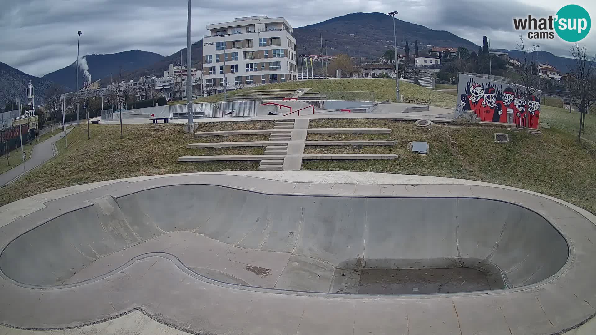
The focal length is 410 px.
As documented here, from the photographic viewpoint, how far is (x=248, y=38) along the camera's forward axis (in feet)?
211

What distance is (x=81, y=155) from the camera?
2341cm

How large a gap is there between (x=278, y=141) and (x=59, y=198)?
11.4 metres

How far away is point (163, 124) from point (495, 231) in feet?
73.0

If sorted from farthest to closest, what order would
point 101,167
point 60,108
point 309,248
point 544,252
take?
point 60,108 > point 101,167 > point 309,248 > point 544,252

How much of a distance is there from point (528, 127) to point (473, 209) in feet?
37.4

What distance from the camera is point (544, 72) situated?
68.8m

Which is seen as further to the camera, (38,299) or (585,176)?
(585,176)

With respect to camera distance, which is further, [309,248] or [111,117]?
[111,117]

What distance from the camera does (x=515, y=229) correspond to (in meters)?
13.1

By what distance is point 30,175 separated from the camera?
20.3 metres

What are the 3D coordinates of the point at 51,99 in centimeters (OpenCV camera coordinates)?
(-2633, -726, 4344)

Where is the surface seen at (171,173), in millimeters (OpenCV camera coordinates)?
(-6468, 294, 20750)

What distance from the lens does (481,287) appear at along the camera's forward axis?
457 inches

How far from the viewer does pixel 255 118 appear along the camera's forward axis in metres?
28.8

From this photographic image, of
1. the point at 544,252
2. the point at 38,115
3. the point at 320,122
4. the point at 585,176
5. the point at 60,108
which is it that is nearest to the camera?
the point at 544,252

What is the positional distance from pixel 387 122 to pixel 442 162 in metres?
6.01

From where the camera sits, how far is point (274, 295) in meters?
8.86

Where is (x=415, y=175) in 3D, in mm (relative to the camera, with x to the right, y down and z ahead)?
(5410, 351, 18734)

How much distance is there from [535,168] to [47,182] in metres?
23.0

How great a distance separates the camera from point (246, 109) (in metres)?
38.5

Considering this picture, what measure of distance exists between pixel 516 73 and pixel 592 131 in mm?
35402
